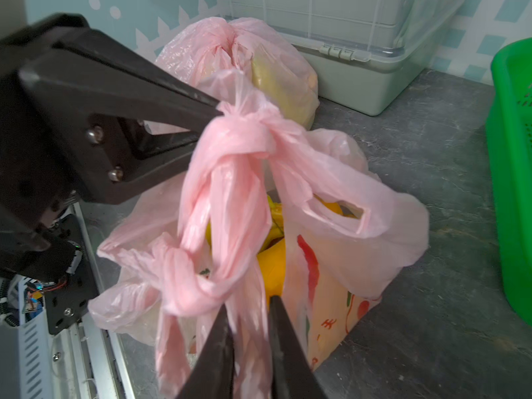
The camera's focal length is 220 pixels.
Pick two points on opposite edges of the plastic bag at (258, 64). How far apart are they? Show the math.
Actual size ~ 23.3 cm
Edge pixels: (177, 35), (317, 86)
Size in the image = sqrt((317 - 177)**2 + (86 - 35)**2) = 149 px
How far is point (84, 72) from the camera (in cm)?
8.4
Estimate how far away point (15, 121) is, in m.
0.08
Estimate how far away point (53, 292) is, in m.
0.35
